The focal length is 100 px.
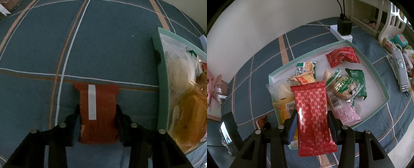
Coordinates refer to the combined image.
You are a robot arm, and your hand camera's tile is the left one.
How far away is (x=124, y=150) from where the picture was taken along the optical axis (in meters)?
0.111

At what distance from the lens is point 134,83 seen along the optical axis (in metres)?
0.136

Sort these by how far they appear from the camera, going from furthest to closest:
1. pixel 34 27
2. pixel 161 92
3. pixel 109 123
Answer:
pixel 34 27, pixel 161 92, pixel 109 123

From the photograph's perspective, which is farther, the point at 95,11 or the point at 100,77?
the point at 95,11

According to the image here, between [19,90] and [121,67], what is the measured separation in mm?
175

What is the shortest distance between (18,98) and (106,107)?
0.148m

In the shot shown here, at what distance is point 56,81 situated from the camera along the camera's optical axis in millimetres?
128

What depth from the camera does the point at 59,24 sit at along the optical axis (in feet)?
0.506

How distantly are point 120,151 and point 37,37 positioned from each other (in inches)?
9.79

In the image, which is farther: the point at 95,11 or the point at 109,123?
the point at 95,11

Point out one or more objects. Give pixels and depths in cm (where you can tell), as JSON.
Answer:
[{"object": "pale green tray", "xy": [163, 84], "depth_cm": 12.5}, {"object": "yellow packet", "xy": [192, 113]}, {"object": "blue checked tablecloth", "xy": [81, 40], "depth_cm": 14.7}, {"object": "brown-red snack packet", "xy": [97, 120], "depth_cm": 10.1}]

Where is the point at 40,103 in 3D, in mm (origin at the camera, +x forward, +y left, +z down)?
(118, 92, 29)

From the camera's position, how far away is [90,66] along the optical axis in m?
0.137

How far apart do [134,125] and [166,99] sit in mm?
67

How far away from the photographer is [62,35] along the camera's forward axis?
0.147m

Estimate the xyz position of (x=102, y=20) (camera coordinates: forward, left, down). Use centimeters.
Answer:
(16.1, 0.0, -12.6)

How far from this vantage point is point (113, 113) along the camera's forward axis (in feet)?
0.343

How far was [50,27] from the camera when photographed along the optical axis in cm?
15.1
